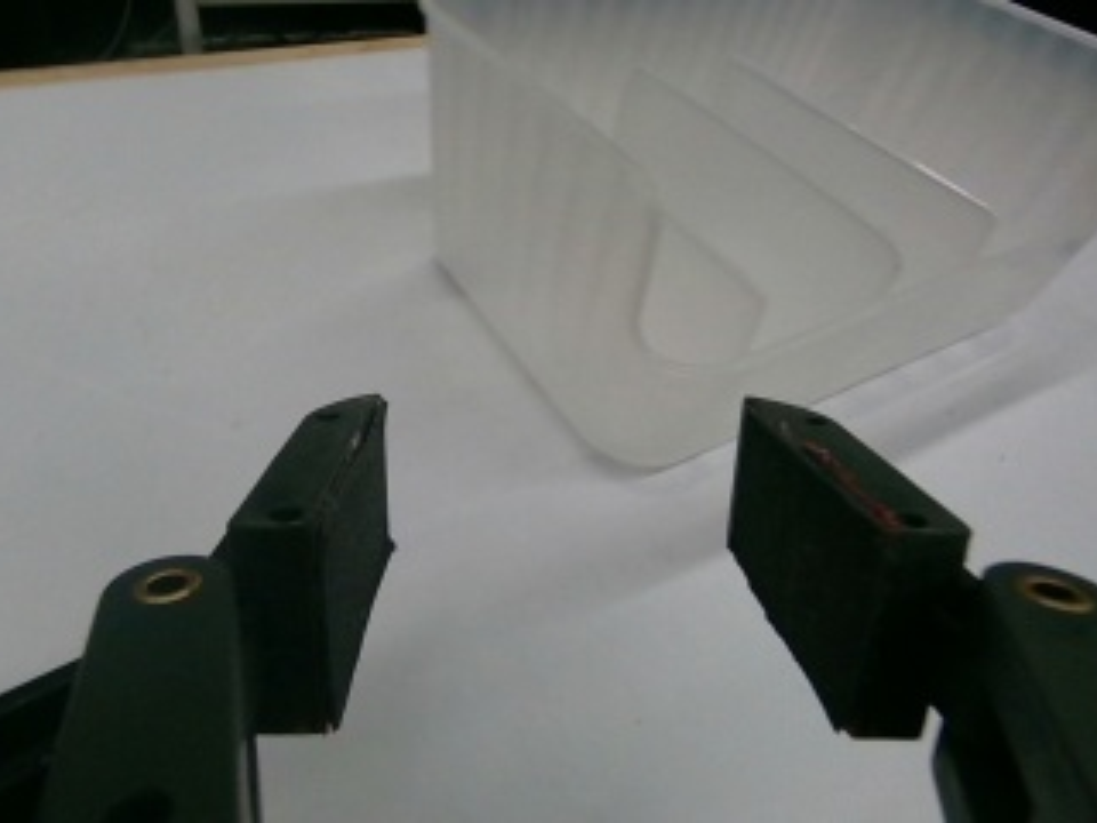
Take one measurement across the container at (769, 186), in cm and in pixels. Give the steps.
Physical size ≈ 22.6 cm
Edges: (437, 233), (1091, 233)
Size in the image = 1091 - 437 = 654 px
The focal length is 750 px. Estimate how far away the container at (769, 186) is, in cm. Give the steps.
Depth = focal length × physical size / size in the image = 750 × 22.6 / 654 = 25.9 cm
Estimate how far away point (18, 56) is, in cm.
134.8
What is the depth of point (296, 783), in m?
0.153
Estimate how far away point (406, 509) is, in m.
0.204
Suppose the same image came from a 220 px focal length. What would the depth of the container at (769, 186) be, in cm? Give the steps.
Depth = focal length × physical size / size in the image = 220 × 22.6 / 654 = 7.6 cm
